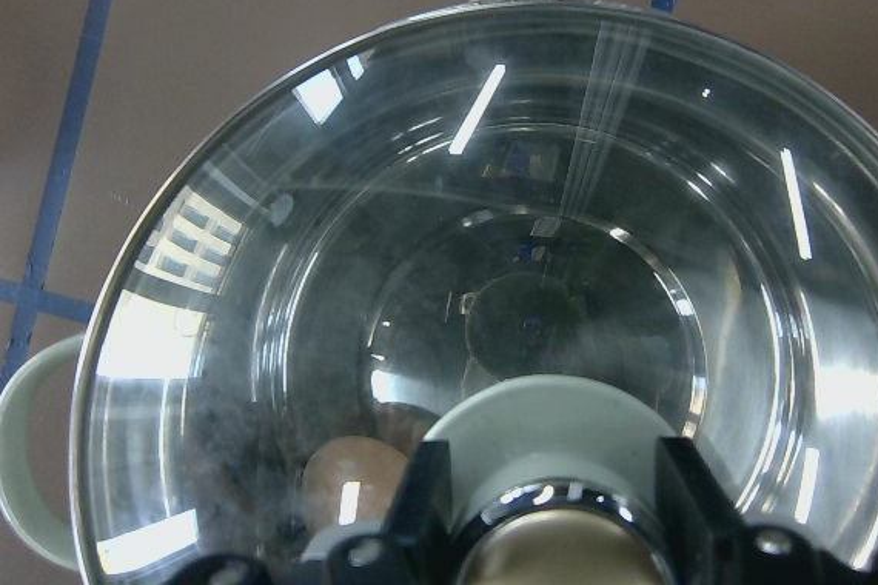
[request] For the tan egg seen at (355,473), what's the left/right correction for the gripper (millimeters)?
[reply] 62 mm left
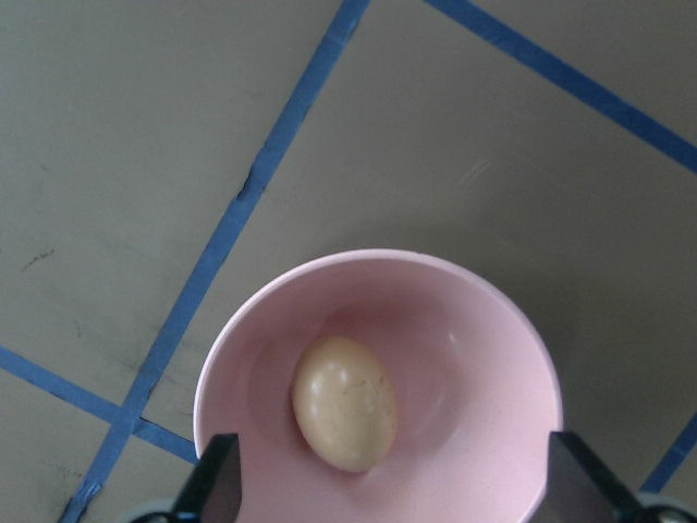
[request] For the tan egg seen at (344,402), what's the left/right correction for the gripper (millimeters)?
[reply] 15 mm left
